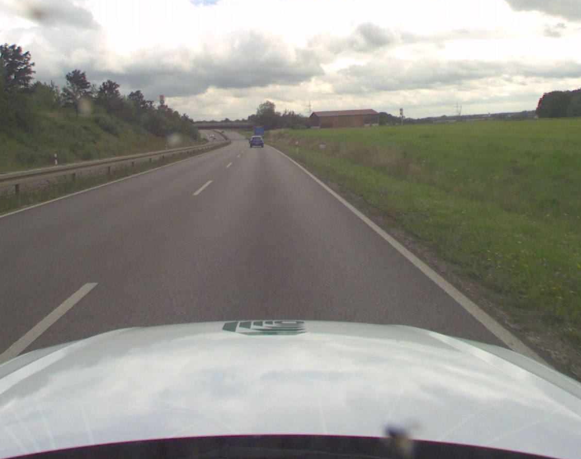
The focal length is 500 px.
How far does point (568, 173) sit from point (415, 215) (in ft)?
19.9

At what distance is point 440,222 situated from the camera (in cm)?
850

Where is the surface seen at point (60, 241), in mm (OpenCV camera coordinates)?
(-3434, 172, 7376)

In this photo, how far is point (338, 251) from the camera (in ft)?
21.8

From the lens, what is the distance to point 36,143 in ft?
149

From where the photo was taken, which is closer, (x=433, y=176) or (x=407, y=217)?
(x=407, y=217)

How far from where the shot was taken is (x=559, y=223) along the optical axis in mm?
9677

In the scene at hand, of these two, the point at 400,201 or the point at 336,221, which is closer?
the point at 336,221

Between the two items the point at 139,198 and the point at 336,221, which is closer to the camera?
the point at 336,221

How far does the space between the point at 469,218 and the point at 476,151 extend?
986 centimetres

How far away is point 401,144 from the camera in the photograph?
27.1 meters

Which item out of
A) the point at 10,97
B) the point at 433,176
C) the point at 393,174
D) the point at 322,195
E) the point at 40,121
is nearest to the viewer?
the point at 322,195

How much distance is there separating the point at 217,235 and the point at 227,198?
14.7ft

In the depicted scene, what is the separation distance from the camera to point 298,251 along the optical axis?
6696 millimetres

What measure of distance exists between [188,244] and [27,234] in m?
2.92

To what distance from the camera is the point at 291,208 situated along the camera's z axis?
411 inches

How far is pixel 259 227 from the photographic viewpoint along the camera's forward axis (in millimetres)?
8277

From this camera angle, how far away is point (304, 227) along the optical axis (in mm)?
8404

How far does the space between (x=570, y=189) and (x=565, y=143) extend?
8.74m

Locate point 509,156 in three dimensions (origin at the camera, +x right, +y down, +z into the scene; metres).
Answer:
(6.76, -2.32, 15.94)

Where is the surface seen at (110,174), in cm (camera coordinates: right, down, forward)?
(-741, -219, 1997)

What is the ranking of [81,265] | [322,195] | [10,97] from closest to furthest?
1. [81,265]
2. [322,195]
3. [10,97]

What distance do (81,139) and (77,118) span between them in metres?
20.1
